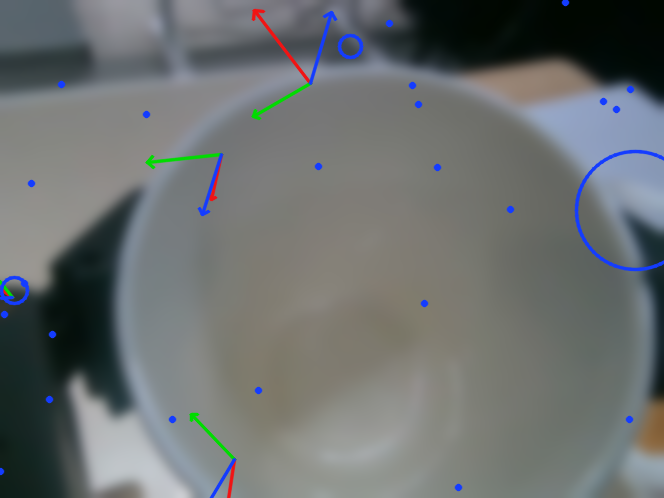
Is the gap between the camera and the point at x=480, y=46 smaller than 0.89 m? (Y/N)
N.
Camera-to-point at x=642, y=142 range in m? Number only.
0.50
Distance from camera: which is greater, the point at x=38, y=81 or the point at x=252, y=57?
point at x=252, y=57
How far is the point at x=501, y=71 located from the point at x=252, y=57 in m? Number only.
1.27
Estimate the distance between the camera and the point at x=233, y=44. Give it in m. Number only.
1.68
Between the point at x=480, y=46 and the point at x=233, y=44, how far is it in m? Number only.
0.95
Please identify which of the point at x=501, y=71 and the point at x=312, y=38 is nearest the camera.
point at x=501, y=71
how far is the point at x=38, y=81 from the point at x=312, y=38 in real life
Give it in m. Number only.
1.00
